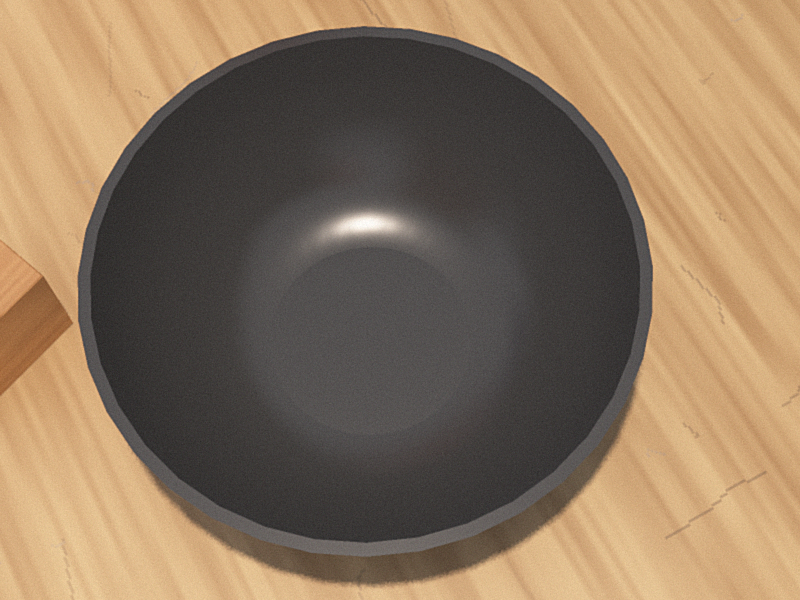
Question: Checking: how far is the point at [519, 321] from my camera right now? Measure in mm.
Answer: approximately 360 mm

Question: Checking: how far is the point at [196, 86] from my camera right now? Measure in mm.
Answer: approximately 340 mm

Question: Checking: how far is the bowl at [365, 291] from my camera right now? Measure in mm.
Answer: approximately 368 mm

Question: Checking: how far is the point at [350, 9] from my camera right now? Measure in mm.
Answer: approximately 406 mm

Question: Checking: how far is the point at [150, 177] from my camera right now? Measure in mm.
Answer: approximately 342 mm

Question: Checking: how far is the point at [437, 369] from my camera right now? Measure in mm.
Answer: approximately 359 mm

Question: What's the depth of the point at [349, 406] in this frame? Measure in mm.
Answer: approximately 355 mm

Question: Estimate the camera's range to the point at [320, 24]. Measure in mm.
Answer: approximately 405 mm

